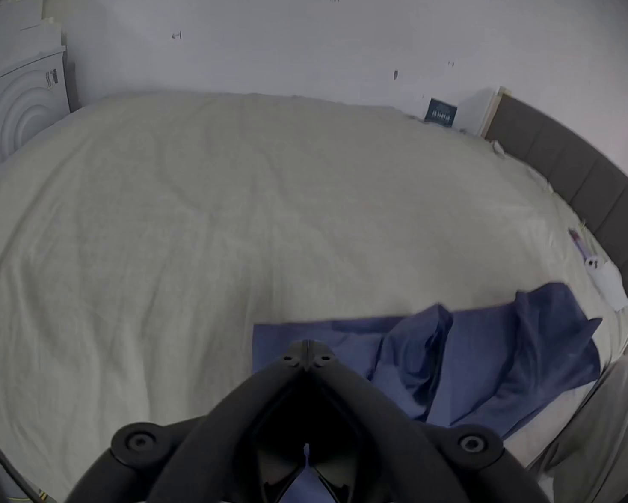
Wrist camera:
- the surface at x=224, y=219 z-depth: 280 millimetres
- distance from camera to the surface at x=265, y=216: 297 millimetres
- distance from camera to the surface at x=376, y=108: 876 millimetres
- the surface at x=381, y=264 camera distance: 279 millimetres
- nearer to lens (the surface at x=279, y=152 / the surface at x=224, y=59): the surface at x=279, y=152
